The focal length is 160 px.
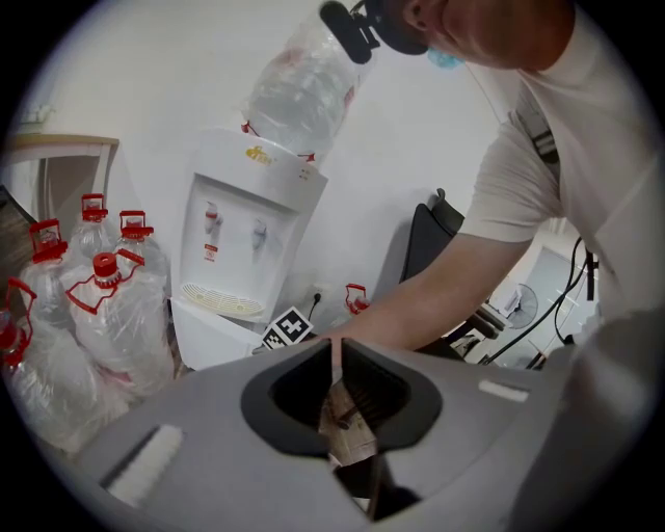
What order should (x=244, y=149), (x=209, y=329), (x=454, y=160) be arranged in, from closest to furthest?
(x=244, y=149)
(x=209, y=329)
(x=454, y=160)

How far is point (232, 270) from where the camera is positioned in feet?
1.22

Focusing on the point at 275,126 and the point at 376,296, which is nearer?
the point at 275,126

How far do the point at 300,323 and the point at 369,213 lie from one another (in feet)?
1.86

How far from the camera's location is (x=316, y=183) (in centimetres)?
31.3

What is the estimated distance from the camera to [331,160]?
547 mm

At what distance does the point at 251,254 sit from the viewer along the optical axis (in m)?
0.37

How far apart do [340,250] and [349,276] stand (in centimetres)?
15.9

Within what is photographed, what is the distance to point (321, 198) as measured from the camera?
0.60 metres

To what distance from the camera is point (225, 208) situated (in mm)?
293

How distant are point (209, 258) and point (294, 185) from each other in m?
0.28

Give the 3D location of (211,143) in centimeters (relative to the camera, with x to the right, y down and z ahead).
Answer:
(-24.0, -23.6, 21.3)

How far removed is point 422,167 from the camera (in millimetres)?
652

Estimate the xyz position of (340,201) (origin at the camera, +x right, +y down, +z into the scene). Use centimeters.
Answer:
(2.4, -26.6, 62.8)

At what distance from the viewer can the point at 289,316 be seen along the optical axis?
0.31 m

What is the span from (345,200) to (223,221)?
473 mm

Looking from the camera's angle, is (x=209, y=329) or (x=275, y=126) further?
(x=209, y=329)
